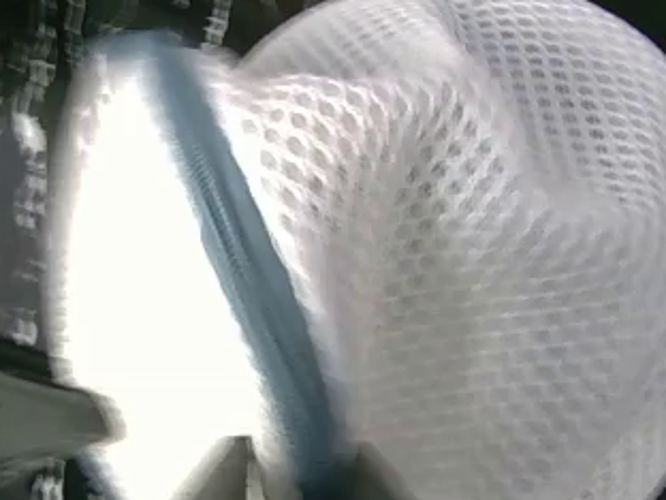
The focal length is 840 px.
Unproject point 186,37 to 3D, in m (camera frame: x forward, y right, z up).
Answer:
(0.340, -0.058, 0.083)

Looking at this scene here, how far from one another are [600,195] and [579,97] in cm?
2.1

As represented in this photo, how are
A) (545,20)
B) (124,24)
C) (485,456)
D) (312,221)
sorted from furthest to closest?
(124,24) > (545,20) > (485,456) > (312,221)

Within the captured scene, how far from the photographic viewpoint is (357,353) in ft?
0.449

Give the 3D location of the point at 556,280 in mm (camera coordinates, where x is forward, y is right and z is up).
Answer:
(156, 41, -6)

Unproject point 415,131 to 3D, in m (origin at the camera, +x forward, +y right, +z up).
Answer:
(0.144, 0.014, 0.019)

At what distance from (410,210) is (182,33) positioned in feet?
0.736

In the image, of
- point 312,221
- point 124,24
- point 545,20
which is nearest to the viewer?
point 312,221

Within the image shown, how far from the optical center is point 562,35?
179mm

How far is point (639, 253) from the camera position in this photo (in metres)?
0.165

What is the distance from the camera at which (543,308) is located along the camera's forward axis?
155 mm

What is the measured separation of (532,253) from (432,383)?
3.1cm

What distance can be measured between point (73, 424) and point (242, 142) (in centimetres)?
13.7

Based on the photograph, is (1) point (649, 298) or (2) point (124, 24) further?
(2) point (124, 24)

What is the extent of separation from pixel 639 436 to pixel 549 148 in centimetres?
6.1

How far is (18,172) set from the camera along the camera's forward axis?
0.427m

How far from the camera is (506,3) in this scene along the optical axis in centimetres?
18.0

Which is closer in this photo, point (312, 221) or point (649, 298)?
point (312, 221)

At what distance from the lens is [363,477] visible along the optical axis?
11.7cm

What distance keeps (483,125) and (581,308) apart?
0.128 ft

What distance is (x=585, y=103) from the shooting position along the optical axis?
0.172 metres

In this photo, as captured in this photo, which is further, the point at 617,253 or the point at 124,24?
the point at 124,24

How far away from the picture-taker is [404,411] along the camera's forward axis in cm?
14.4
